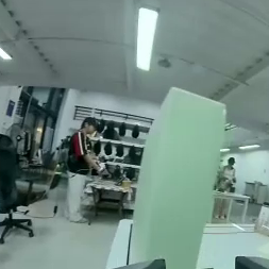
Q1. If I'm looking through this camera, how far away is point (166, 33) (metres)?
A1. 2.266 m

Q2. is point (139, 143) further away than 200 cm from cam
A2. yes

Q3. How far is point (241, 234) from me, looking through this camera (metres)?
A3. 0.494 m

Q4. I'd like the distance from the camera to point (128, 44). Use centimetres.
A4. 241.7 cm

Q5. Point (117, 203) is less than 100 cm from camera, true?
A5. no

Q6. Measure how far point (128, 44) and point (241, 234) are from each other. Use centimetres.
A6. 266.1 cm

